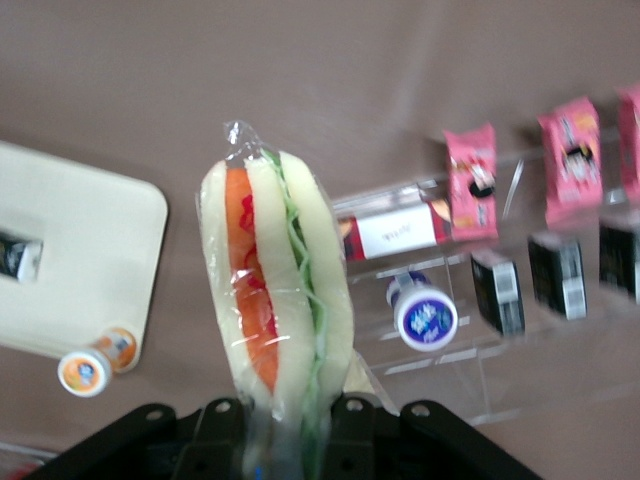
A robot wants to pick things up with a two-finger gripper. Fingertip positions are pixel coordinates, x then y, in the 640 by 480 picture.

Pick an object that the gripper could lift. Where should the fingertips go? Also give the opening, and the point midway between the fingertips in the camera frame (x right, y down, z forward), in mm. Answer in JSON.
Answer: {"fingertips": [[387, 331], [454, 288]], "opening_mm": 77, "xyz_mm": [94, 68, 375]}

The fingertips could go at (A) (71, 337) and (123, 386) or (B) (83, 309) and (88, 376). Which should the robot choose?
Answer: A

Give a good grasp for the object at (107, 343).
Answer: [[75, 339], [118, 386]]

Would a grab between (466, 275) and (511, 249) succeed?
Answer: Yes

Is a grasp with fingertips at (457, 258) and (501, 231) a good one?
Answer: No

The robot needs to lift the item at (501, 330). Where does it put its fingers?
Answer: [[467, 296], [522, 281]]

